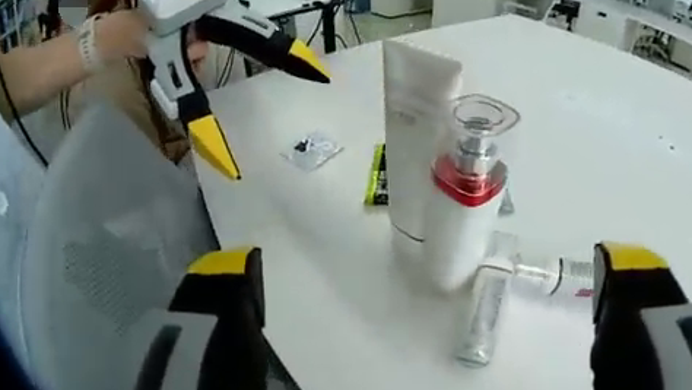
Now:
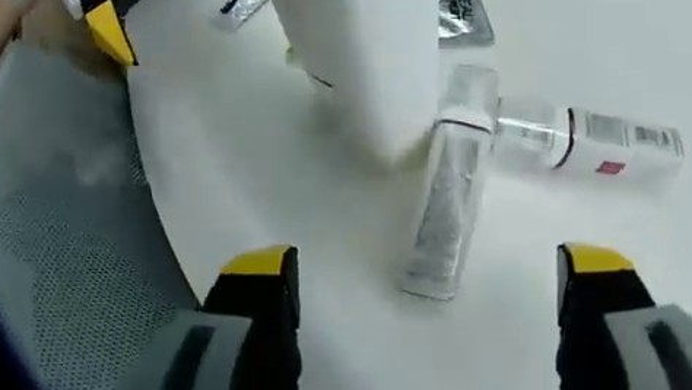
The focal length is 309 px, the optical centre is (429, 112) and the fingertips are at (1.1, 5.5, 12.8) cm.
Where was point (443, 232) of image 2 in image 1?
[486, 326]
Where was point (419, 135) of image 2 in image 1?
[471, 273]
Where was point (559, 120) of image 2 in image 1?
[553, 266]
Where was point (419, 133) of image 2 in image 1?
[471, 272]
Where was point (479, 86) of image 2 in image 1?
[505, 245]
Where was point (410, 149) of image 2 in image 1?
[463, 281]
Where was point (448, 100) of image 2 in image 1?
[487, 253]
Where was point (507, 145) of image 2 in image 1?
[521, 280]
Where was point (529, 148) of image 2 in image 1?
[534, 282]
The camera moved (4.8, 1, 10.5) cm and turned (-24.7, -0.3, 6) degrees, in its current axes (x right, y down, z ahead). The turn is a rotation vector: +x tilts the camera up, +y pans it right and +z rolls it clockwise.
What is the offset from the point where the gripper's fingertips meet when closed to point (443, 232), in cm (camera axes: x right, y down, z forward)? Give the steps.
Same point in image 1: (486, 326)
Lens distortion: too large to triangulate
Estimated depth ~ 12.2 cm
Right of the camera ~ 0.6 cm
Down from the camera ~ 5.0 cm
Offset = (right, down, depth) - fingertips = (0.6, 5.0, 12.2) - (1.1, 5.5, 12.8) = (-0.5, -0.5, -0.6) cm
Between the fingers? yes
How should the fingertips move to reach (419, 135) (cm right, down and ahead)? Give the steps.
Same point in image 1: (471, 273)
Lens distortion: too large to triangulate
Estimated depth ~ 15.1 cm
Right of the camera = (x - centre x) * depth / focal length = (419 - 429) * 15.1 / 309 = -0.5 cm
Down from the camera = (y - centre y) * depth / focal length = (135 - 112) * 15.1 / 309 = 1.1 cm
Offset = (right, down, depth) - fingertips = (-0.5, 1.1, 15.1) - (1.1, 5.5, 12.8) = (-1.6, -4.4, 2.3) cm
Between the fingers? no
